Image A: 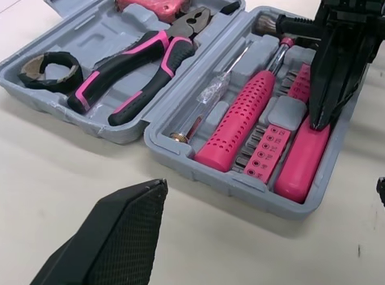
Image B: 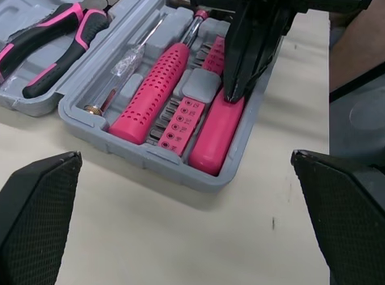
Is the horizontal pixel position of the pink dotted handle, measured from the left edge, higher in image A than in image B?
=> Yes.
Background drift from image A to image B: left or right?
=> Left.
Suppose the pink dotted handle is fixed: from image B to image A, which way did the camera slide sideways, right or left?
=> Left.
